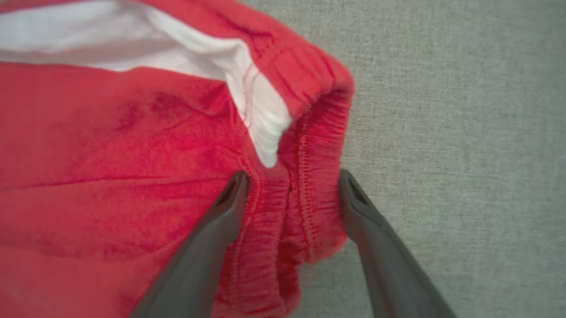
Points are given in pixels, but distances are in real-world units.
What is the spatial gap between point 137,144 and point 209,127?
36 mm

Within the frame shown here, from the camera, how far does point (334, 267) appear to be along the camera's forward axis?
0.102 metres

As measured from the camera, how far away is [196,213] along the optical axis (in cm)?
10.2

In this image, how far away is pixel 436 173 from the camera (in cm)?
10.4

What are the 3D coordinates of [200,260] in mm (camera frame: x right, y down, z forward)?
(-25, 31, 65)

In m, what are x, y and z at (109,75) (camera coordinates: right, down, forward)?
(-0.087, -0.041, 0.106)

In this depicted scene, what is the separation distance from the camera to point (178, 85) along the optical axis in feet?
0.337

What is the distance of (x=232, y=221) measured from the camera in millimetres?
82

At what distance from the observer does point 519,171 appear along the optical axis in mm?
105

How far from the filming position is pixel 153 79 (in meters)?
0.104

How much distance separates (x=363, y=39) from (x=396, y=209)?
0.086 meters

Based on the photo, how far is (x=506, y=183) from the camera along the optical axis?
10.5 cm

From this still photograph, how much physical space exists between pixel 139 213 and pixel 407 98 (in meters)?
0.141

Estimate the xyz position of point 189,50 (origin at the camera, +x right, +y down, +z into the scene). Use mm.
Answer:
(-44, -51, 101)

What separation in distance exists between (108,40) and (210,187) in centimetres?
8.6

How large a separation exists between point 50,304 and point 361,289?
152 mm

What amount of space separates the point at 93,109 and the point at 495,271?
0.213m

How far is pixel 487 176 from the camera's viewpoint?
10.5 centimetres
